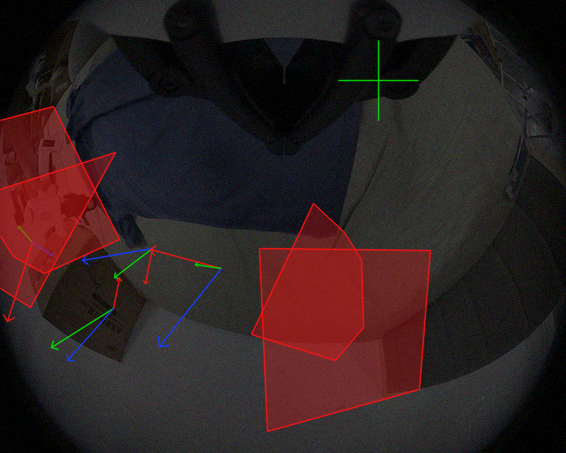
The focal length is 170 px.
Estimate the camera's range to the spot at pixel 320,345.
About 75.8 cm from the camera.

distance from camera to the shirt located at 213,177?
22.0 cm from the camera.

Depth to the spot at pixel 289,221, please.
Roughly 25.4 cm from the viewpoint.

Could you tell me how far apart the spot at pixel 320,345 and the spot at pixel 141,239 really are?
Around 95.0 cm.

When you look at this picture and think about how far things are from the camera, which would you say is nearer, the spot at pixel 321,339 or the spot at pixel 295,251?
The spot at pixel 295,251 is closest.

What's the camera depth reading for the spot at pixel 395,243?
The camera is 26.6 cm from the spot at pixel 395,243.

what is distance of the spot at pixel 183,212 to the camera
Roughly 26.5 cm.

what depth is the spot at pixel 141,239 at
Around 34.9 cm.

